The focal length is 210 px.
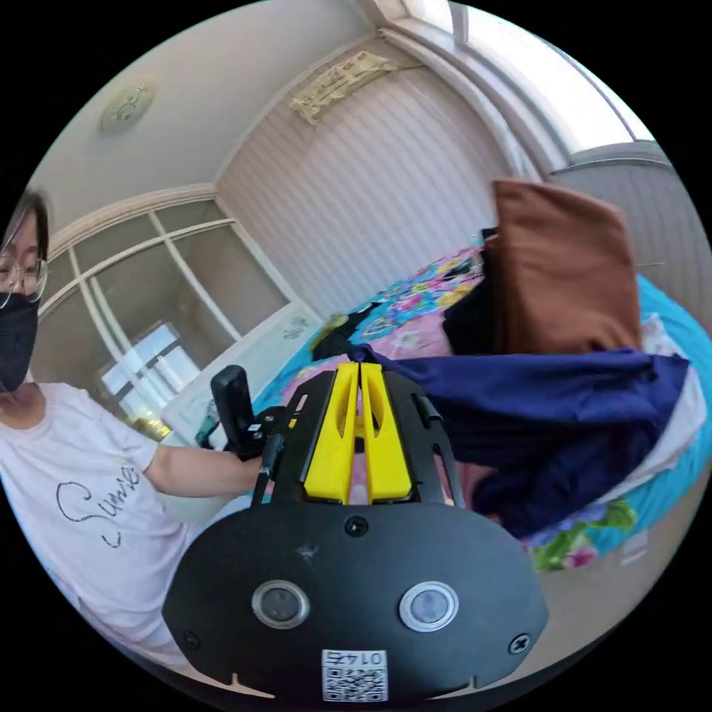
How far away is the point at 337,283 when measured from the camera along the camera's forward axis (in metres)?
2.193

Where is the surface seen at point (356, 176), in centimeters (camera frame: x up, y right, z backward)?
(167.7, 0.8, -142.7)

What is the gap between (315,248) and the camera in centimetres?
199.0

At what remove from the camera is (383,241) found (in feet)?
5.819

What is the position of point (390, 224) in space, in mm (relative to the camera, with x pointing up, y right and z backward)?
(1278, 322, -1650)

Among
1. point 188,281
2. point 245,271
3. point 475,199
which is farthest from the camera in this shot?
point 245,271

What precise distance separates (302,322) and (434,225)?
167.7 centimetres

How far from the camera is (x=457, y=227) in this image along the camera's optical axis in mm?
1474

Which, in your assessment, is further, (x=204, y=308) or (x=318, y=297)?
(x=318, y=297)

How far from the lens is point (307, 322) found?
91.90 inches

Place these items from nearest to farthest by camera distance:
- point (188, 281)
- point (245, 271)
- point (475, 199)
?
point (475, 199)
point (188, 281)
point (245, 271)

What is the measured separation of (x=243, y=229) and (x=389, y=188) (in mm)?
1760

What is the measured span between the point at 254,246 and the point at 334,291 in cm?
116.1

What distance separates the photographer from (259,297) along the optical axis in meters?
2.237

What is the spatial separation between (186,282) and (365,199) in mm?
1911

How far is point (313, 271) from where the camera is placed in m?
2.174

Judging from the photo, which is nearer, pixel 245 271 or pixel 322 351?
pixel 322 351

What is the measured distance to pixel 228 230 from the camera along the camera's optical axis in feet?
6.613

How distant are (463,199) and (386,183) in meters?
0.676

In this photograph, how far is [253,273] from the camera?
7.345 ft

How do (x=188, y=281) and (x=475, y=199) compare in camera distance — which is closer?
(x=475, y=199)

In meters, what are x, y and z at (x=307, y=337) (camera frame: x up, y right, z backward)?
(0.293, -0.530, -2.243)

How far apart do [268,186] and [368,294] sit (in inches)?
65.04
